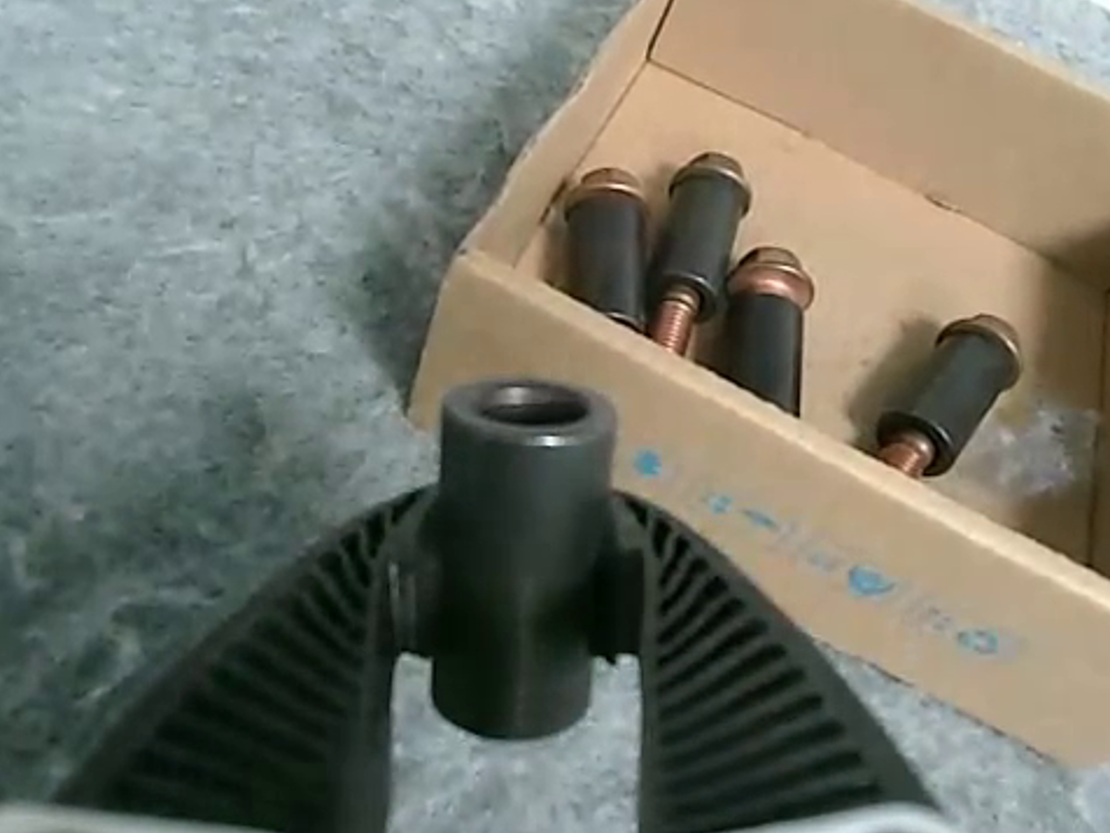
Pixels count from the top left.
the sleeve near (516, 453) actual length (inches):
1.5
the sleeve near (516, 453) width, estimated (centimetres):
1.9
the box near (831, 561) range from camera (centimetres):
18.6
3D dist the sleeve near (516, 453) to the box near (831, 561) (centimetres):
10.0
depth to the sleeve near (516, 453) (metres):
0.105
